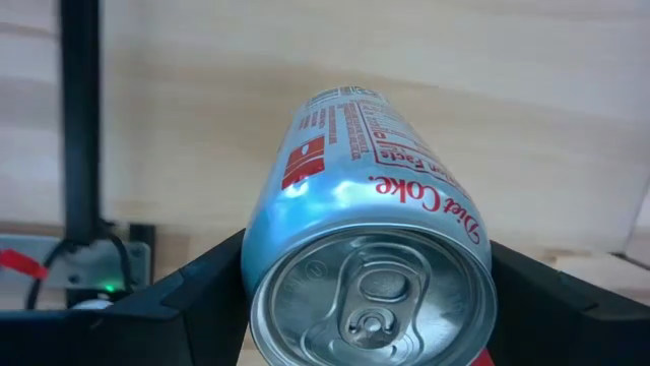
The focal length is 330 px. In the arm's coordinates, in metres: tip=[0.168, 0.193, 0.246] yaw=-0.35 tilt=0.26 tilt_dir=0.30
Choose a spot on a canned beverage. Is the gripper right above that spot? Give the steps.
Canned beverage: pixel (369, 284)
Where the gripper would land: (358, 243)
Offset right in the image ≈ -0.008 m (as if seen from straight overhead; perspective puts the point's pixel right of the landing spot)
Offset up in the image ≈ 0.004 m
Image right, in the arm's axes = (cos(yaw), sin(yaw)) = (cos(-0.35), sin(-0.35)) = (0.939, -0.343)
Image up, in the arm's axes = (-sin(yaw), cos(yaw)) = (0.343, 0.939)
Move = offset right × image right + offset up × image up = -0.008 × (0.939, -0.343) + 0.004 × (0.343, 0.939) = (-0.006, 0.007) m
Target = tip + move = (0.168, 0.193) + (-0.006, 0.007) = (0.162, 0.200) m
Length of the move = √((-0.006)² + 0.007²) = 0.009 m
Lined up (within 0.02 m)? 0.009 < 0.02, so yes
